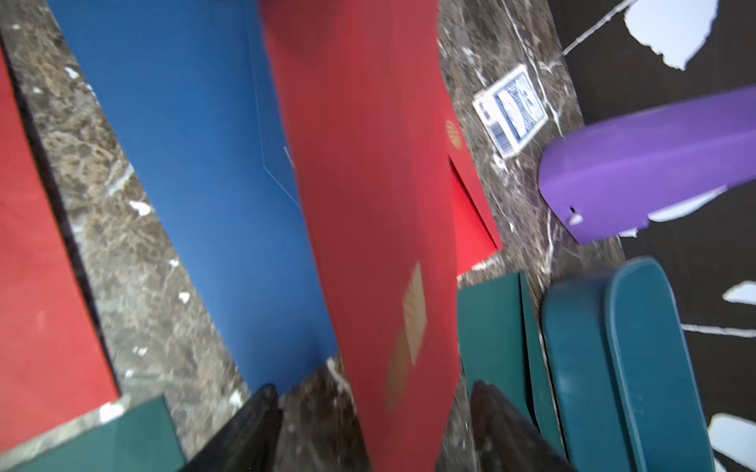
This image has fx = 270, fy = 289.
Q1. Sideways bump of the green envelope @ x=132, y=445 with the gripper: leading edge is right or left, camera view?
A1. left

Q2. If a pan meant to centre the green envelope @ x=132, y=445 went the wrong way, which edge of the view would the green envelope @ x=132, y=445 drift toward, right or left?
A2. left

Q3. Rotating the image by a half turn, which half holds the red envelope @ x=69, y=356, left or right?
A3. right

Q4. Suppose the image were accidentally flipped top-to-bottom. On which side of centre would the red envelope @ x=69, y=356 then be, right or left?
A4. left

